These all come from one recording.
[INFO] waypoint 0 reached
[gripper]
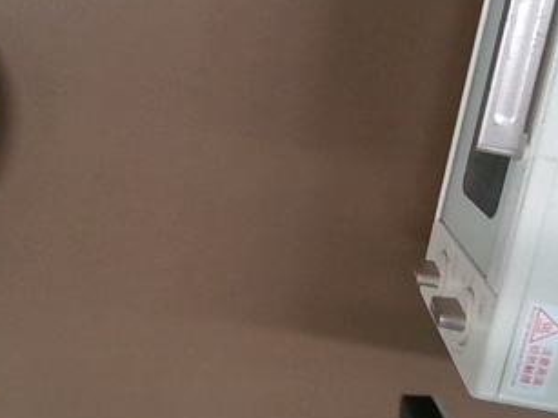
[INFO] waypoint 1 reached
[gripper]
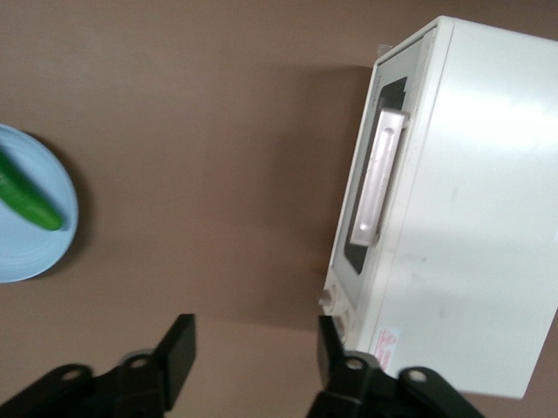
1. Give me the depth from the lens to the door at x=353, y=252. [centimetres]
40.4 centimeters
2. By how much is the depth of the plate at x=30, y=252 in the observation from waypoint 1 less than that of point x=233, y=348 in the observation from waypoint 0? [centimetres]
14.1 centimeters
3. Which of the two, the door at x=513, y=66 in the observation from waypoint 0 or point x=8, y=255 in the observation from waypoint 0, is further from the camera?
point x=8, y=255 in the observation from waypoint 0
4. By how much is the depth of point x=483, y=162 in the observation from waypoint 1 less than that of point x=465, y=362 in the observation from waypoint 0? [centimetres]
13.1 centimeters
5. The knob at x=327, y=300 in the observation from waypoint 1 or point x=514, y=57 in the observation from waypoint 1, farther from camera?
the knob at x=327, y=300 in the observation from waypoint 1
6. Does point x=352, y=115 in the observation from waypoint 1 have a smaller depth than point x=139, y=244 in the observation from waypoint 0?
yes
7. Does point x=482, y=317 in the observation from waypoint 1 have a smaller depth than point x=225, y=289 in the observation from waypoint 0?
yes
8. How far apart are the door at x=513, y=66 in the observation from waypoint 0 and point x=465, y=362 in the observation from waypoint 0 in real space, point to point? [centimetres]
18.0 centimeters
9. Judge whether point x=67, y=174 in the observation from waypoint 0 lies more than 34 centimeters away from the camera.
yes
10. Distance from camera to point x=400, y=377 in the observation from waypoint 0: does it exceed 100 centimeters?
no
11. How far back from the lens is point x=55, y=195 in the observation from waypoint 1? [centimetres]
47.8 centimeters
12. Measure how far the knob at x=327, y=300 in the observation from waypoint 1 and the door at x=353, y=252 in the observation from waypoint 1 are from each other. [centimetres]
8.9 centimeters
